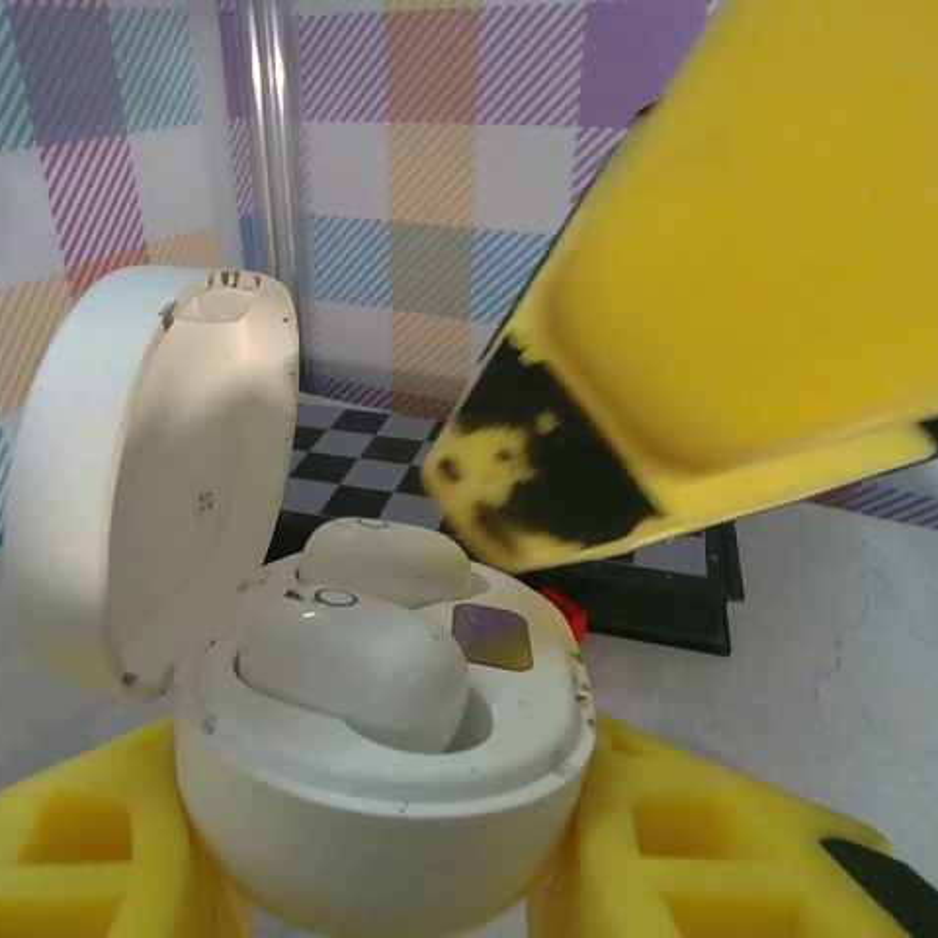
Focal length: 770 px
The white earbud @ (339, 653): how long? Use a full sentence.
At its longest, the white earbud @ (339, 653) measures roughly 21 mm.
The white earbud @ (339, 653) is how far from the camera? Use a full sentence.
In this image, the depth of the white earbud @ (339, 653) is roughly 64 mm.
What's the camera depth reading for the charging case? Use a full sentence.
From the lens, the charging case is about 55 mm away.
